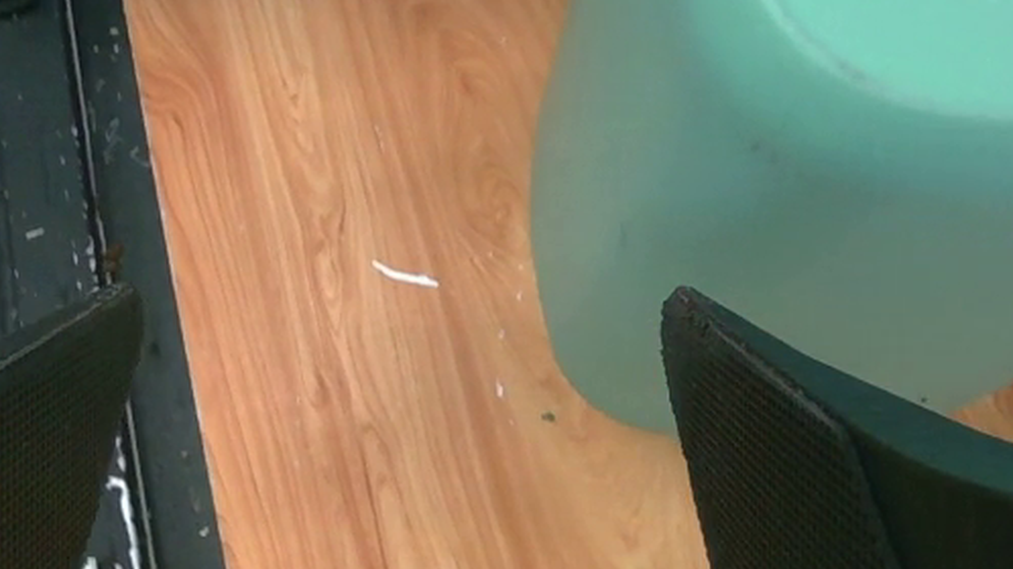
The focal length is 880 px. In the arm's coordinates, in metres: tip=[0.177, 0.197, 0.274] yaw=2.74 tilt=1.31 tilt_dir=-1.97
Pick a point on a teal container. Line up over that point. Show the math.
Teal container: at (924, 122)
Going straight down, the gripper lands at: (426, 493)
Error right in the image ≈ 0.102 m
Error up in the image ≈ 0.040 m
Image right, in the arm's axes = (cos(yaw), sin(yaw)) = (cos(2.74), sin(2.74)) = (-0.920, 0.391)
Image up, in the arm's axes = (-sin(yaw), cos(yaw)) = (-0.391, -0.920)
Move = error right × image right + error up × image up = 0.102 × (-0.920, 0.391) + 0.040 × (-0.391, -0.920) = (-0.109, 0.003) m
New position = tip + move = (0.177, 0.197) + (-0.109, 0.003) = (0.068, 0.200) m
Length of the move = √((-0.109)² + 0.003²) = 0.109 m
Lined up before moving (within 0.02 m)? 0.109 ≥ 0.02, so no
